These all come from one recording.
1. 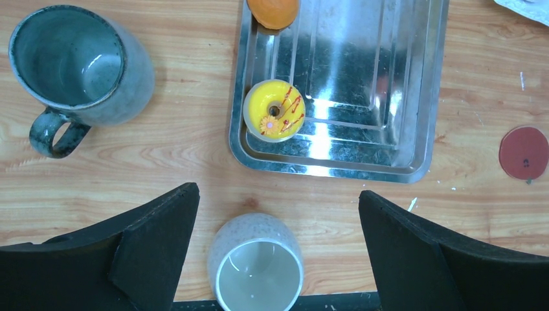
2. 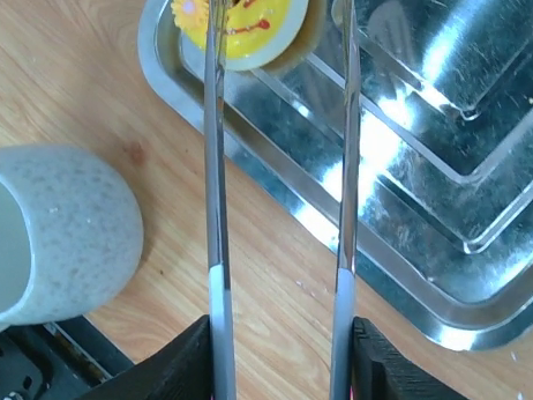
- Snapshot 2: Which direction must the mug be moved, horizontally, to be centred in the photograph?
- Right
